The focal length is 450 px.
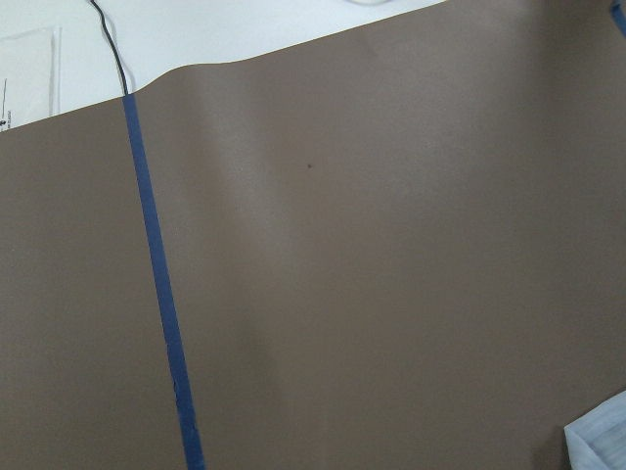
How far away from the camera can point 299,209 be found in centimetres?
32.2

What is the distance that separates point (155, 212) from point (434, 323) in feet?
0.682

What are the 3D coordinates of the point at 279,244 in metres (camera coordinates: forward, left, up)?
(0.312, 0.024, -0.005)

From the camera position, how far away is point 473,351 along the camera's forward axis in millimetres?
276

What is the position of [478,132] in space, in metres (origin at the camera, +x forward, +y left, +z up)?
(0.336, -0.122, 0.078)

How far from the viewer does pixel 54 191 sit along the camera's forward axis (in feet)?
1.123

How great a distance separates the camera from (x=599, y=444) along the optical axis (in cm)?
25.0

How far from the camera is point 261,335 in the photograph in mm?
288

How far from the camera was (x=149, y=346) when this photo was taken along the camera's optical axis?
0.954 ft

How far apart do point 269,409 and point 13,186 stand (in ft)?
0.850

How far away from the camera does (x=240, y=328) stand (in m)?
0.291

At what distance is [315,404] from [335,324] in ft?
0.162

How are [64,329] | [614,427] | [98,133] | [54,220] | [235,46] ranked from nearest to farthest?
1. [614,427]
2. [64,329]
3. [54,220]
4. [98,133]
5. [235,46]

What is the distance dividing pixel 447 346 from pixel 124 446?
0.662 ft

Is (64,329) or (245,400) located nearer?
(245,400)

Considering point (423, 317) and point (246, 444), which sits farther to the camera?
point (423, 317)

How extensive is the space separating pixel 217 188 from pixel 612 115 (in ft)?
0.971

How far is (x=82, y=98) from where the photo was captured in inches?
20.13

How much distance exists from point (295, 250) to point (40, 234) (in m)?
0.187

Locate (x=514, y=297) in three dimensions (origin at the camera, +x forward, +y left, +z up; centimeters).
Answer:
(28.7, -12.7, -3.8)

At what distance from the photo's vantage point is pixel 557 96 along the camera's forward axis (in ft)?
1.128

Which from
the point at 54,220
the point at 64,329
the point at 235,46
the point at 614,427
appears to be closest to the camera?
the point at 614,427

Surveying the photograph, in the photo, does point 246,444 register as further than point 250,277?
No
